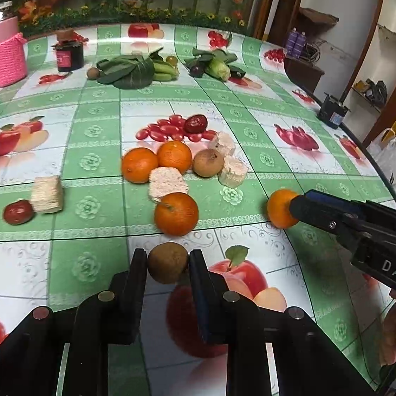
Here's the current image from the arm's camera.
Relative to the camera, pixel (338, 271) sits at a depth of 17.3 centimeters.
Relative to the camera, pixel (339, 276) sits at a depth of 17.0 centimeters.
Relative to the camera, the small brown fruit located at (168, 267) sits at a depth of 11.1 centimeters.
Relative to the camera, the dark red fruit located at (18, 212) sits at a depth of 12.3 centimeters.
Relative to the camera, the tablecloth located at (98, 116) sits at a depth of 23.1 centimeters.
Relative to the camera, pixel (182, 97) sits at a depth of 30.1 centimeters.
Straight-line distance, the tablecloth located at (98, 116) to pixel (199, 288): 23.3 centimeters.
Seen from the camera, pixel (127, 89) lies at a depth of 28.6 centimeters.
